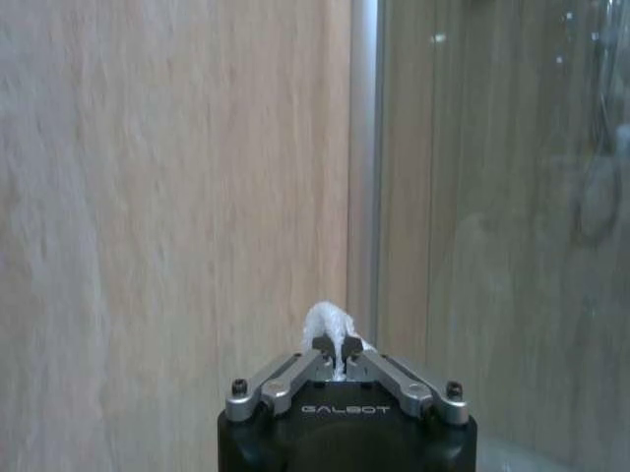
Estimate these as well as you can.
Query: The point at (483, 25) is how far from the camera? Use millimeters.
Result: 414
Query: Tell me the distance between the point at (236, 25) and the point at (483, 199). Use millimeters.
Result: 342
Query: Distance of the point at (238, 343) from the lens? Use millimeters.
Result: 326
